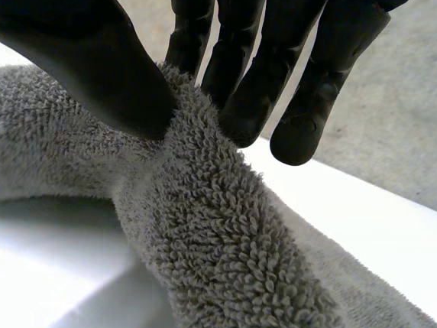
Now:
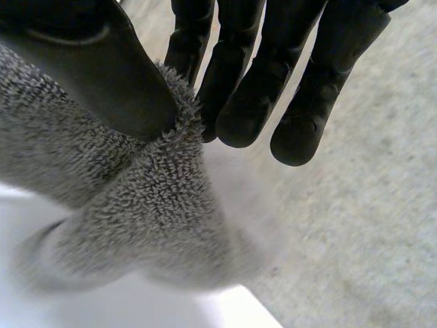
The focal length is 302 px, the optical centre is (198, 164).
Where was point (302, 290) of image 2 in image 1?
[371, 138]
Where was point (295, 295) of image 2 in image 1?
[366, 145]
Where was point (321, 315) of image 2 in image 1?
[397, 152]
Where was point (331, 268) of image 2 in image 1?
[393, 105]
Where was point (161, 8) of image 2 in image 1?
out of view
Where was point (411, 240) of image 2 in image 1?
out of view
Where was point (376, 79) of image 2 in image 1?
out of view
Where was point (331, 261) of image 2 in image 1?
[392, 97]
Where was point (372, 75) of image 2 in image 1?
out of view
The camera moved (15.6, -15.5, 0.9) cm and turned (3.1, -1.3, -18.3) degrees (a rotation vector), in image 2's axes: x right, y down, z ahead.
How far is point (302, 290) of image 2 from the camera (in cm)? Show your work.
Same point in image 1: (371, 138)
Lens distortion: small
Corrected for the turn = (371, 138) rotated by (-3.1, 1.3, 18.3) degrees = (377, 211)
Shift in y = 211 - 290 = -79 px
Pixels from centre = 211 - 164 = 47 px
Depth = (focal length × move down - pixels from centre × move ahead) / shift = (302 × (-15.5) - 47 × 0.9) / (-79) = (-4681 - 42.3) / (-79) = -4723.3 / (-79) = 59.8 cm
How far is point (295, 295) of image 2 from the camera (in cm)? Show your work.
Same point in image 1: (366, 145)
Lens distortion: small
Corrected for the turn = (366, 145) rotated by (-3.1, 1.3, 18.3) degrees = (370, 217)
Shift in y = 217 - 295 = -78 px
Pixels from centre = 217 - 164 = 53 px
Depth = (focal length × move down - pixels from centre × move ahead) / shift = (302 × (-15.5) - 53 × 0.9) / (-78) = (-4681 - 47.7) / (-78) = -4728.7 / (-78) = 60.6 cm
